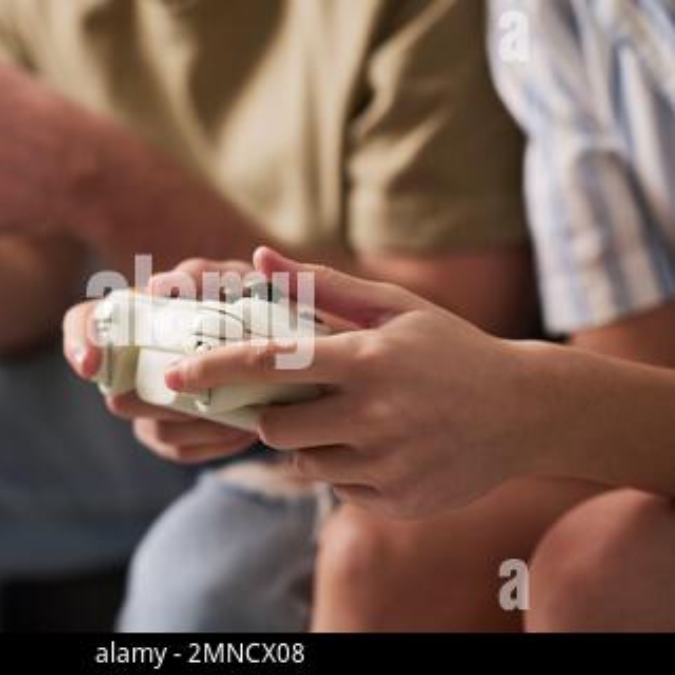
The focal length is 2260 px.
- point x=566, y=47 depth (from camera): 1.35 m
- more distant of point x=344, y=241 / the white game controller at x=195, y=332: point x=344, y=241
- point x=395, y=431 z-depth: 1.13 m
- depth at point x=262, y=180: 1.59 m
- true distance point x=262, y=180 to the white game controller at x=195, y=332: 0.47 m
